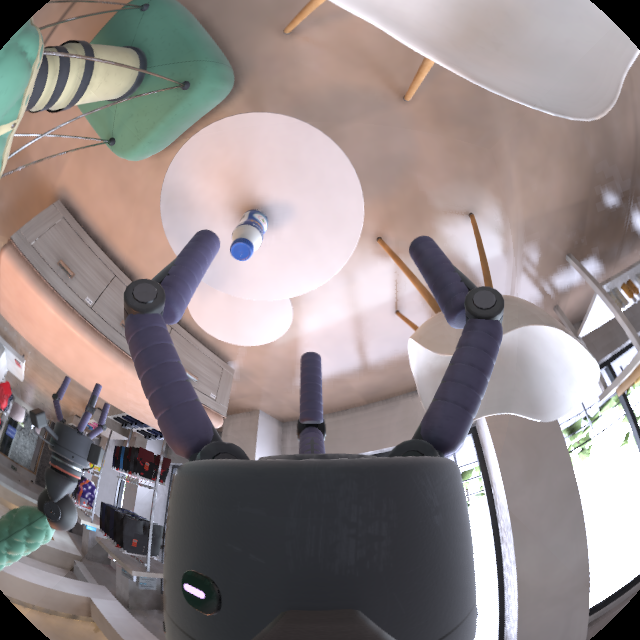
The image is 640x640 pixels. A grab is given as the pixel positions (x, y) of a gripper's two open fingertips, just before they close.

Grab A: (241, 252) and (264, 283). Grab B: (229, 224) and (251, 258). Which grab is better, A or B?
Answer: B

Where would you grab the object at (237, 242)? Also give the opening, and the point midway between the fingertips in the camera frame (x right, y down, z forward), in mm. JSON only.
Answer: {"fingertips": [[217, 237], [274, 239]], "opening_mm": 85, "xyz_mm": [-107, -118, 340]}

